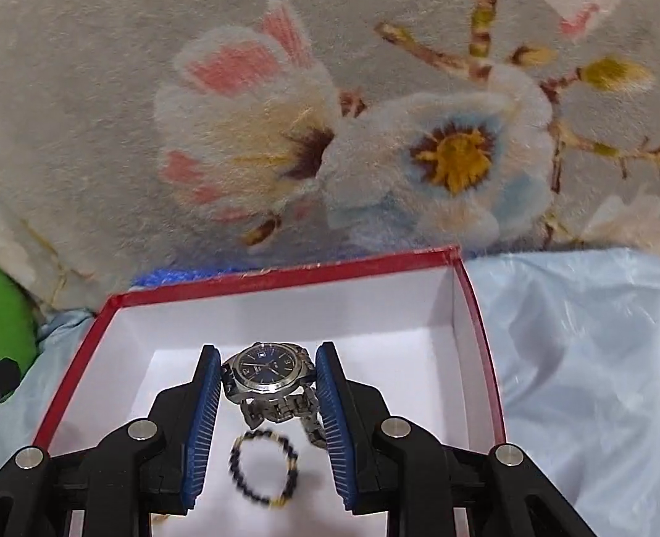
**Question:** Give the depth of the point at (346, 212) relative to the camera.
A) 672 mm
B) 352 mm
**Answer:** B

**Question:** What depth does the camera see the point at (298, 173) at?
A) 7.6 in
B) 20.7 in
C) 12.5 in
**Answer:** C

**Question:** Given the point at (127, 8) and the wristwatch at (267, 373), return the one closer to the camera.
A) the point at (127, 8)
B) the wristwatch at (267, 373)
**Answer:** B

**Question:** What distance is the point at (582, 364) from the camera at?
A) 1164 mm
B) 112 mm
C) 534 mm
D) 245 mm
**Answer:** D

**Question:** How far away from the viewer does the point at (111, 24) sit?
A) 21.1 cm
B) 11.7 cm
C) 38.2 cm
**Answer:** A

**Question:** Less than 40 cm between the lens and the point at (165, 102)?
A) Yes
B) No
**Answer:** A

